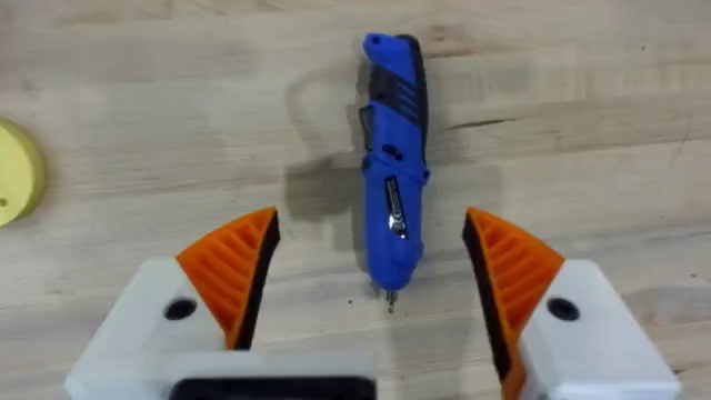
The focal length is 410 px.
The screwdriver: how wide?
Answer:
2.1 inches
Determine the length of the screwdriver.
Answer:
8.0 inches
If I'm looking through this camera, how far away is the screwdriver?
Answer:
12.4 inches
